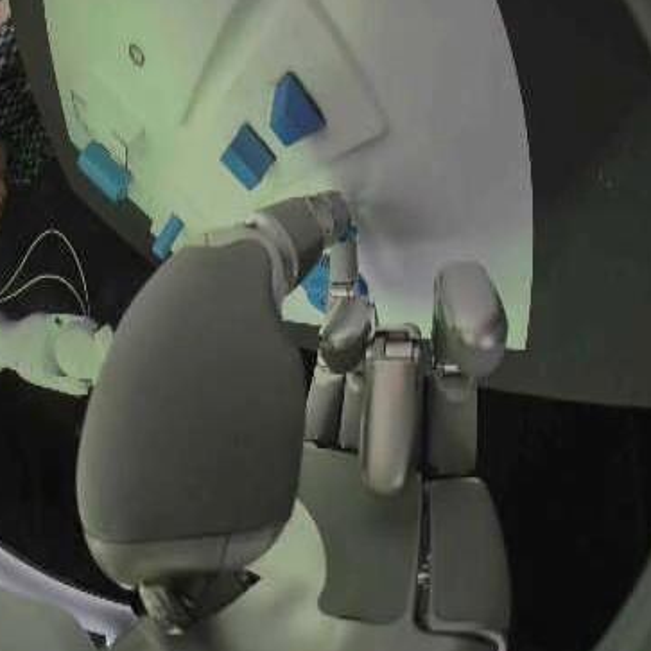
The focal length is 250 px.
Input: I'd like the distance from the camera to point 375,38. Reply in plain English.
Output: It's about 61 mm away.
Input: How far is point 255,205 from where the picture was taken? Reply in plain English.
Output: Somewhere near 158 mm.
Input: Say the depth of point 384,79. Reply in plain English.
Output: Estimated at 72 mm.
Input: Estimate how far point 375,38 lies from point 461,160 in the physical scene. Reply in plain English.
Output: The distance is about 51 mm.
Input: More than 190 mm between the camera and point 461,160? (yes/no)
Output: no
